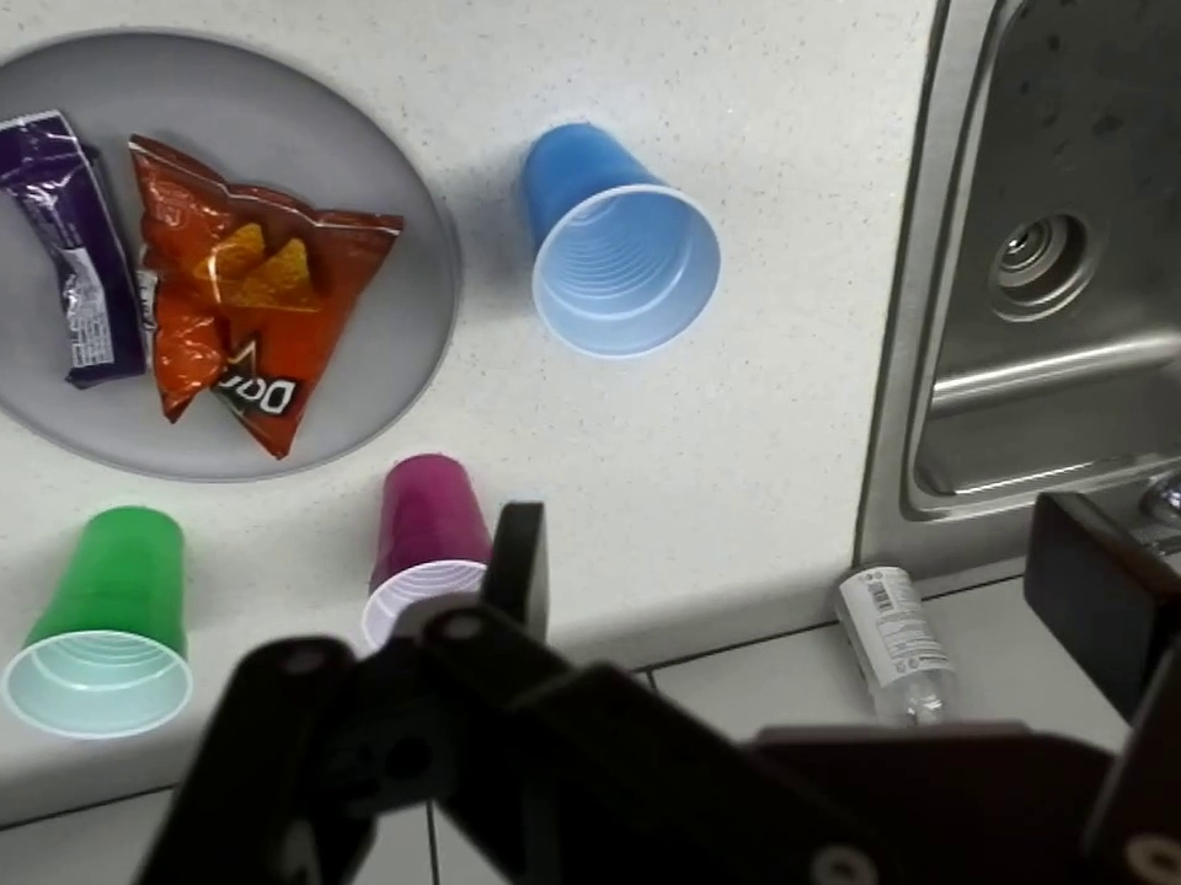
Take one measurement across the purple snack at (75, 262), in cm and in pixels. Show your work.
Physical span: about 13.5 cm
Edge pixels: (15, 118), (123, 376)
Apparent span = sqrt((123 - 15)^2 + (376 - 118)^2) = 280 px
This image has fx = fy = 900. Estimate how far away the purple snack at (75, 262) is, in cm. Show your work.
Depth = focal length * physical span / apparent span = 900 * 13.5 / 280 = 43.4 cm
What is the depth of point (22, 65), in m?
0.397
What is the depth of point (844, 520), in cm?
74.8
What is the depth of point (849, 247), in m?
0.577
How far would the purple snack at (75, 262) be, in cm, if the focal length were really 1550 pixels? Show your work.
Depth = focal length * physical span / apparent span = 1550 * 13.5 / 280 = 74.7 cm
